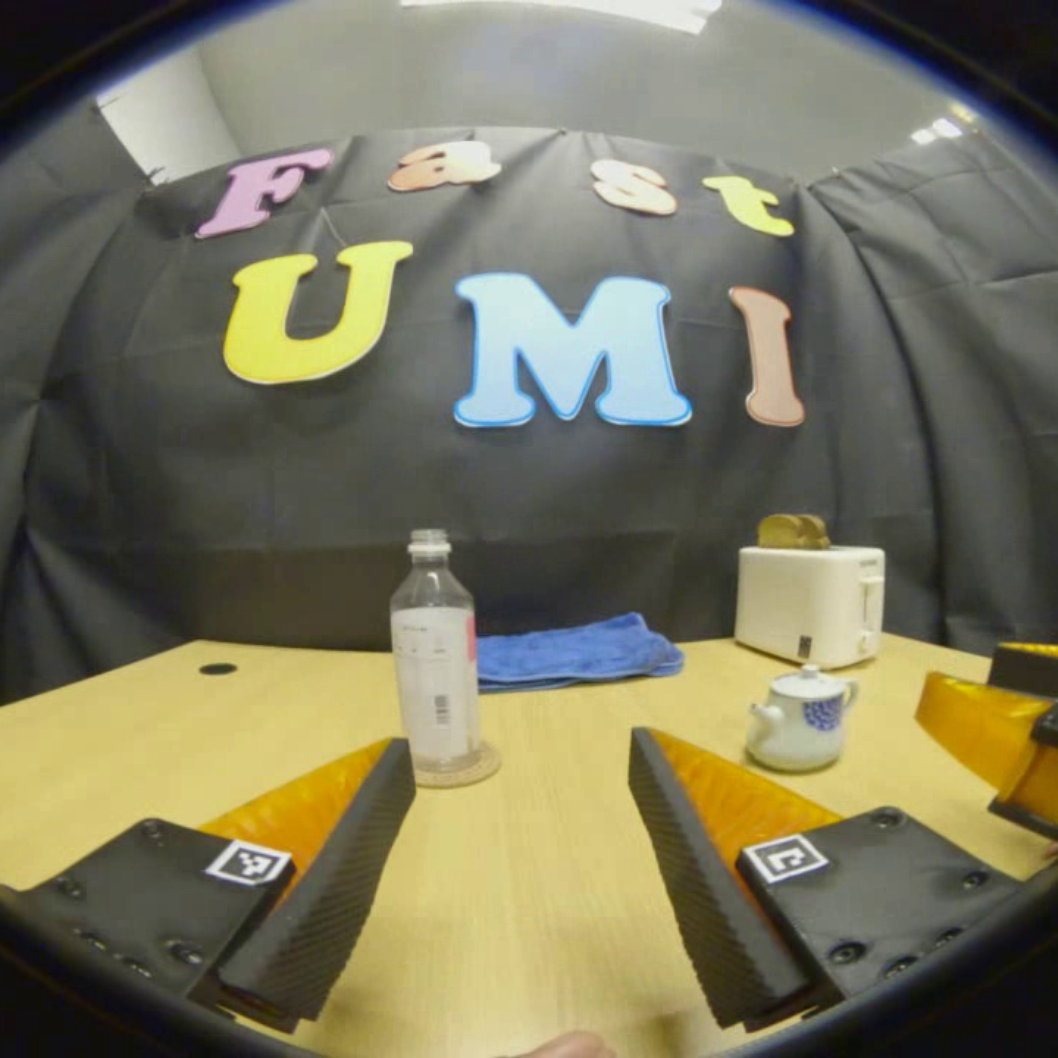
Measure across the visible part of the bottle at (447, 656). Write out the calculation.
Real size ~ 6.2 cm
Opposite edges: (396, 664), (475, 652)
Size in pixels = sqrt((475 - 396)**2 + (664 - 652)**2) = 80 px
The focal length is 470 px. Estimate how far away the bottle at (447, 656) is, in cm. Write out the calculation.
Distance = focal length * real size / size in pixels = 470 * 6.2 / 80 = 36.4 cm
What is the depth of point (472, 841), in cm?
24.5
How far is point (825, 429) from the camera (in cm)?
78.3
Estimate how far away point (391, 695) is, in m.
0.53
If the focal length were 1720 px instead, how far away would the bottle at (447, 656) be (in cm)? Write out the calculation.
Distance = focal length * real size / size in pixels = 1720 * 6.2 / 80 = 133.3 cm
